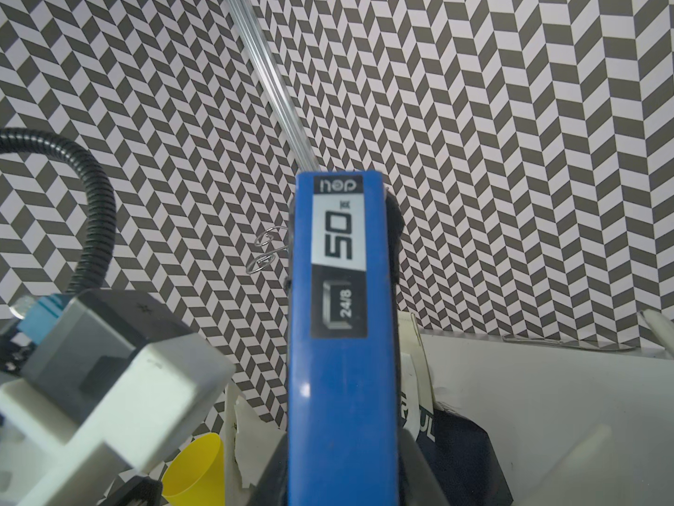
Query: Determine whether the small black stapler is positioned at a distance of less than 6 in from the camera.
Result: This image doesn't seem to have a small black stapler in it.
Query: From this vantage point, how far off is the blue stapler? Report lengths in inches.
Result: It's about 2.7 in away.
Query: Depth order question: does the surface at (271, 229) come after the surface at (509, 435) going away from the camera?
Result: yes
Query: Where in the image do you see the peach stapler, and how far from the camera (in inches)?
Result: I'd need a view that shows the peach stapler, and this one doesn't.
